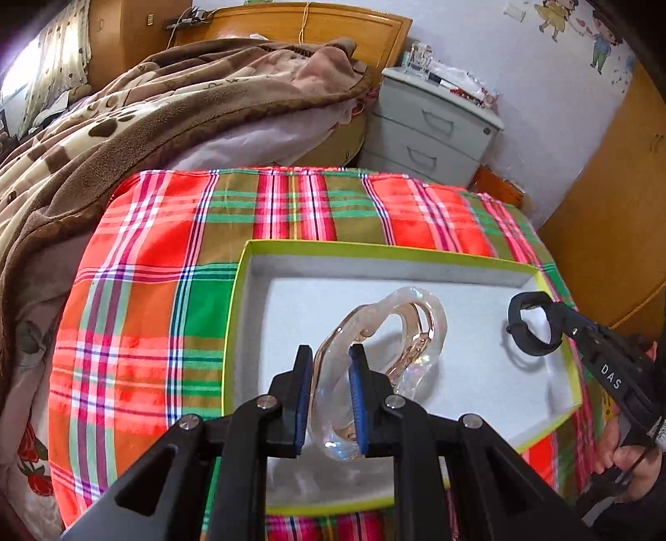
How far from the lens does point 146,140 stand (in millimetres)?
252

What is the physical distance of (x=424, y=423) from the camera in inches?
2.54

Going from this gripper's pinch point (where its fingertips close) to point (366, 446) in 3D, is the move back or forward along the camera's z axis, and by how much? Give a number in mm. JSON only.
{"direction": "back", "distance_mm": 67}

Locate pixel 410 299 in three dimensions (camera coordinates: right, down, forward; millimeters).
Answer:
(42, 7, 128)

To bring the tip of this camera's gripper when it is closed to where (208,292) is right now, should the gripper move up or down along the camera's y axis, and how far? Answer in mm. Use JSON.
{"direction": "up", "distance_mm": 31}

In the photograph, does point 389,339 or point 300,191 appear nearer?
point 389,339

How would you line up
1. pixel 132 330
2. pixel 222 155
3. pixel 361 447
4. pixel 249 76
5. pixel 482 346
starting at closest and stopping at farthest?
pixel 361 447, pixel 132 330, pixel 482 346, pixel 222 155, pixel 249 76

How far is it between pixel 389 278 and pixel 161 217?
199mm

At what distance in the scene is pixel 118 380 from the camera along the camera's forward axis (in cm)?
11.4

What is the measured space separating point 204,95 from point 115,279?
1.189 feet

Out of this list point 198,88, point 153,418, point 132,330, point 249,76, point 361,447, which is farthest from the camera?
point 249,76

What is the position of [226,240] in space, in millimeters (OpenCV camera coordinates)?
(-80, -36, 186)

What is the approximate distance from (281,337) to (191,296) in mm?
69

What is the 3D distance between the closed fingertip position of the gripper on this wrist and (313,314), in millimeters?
41

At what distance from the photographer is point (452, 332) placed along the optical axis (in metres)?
0.178

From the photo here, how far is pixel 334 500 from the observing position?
0.345ft

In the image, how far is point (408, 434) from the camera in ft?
0.200

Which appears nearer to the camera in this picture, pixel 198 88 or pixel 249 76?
pixel 198 88

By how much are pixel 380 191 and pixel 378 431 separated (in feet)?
0.779

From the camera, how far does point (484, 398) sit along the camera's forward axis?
0.152 m

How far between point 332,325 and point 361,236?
0.265ft

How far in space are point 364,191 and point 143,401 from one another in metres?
0.258

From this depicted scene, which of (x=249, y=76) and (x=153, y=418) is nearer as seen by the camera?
(x=153, y=418)

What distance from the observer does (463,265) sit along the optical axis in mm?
190

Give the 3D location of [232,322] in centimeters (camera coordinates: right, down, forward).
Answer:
(-5.0, 1.9, 12.5)

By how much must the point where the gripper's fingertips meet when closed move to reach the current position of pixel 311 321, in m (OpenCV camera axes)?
(-0.011, -0.012, 0.034)

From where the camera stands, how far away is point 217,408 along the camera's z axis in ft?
0.408
